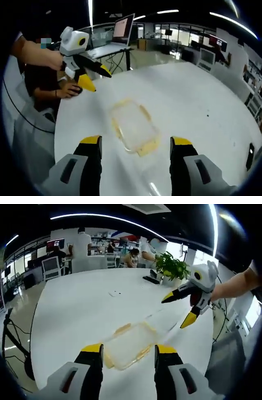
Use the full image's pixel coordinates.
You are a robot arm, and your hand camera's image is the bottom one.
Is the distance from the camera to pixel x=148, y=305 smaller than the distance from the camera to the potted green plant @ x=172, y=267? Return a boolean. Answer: true
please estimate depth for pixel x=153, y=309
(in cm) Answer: 41.7 cm
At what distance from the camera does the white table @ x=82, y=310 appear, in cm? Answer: 33.4 cm
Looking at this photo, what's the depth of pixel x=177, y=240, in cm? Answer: 396.4 cm
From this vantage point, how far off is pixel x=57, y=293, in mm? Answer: 406 mm
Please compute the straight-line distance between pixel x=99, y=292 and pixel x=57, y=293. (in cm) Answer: 30.0 cm
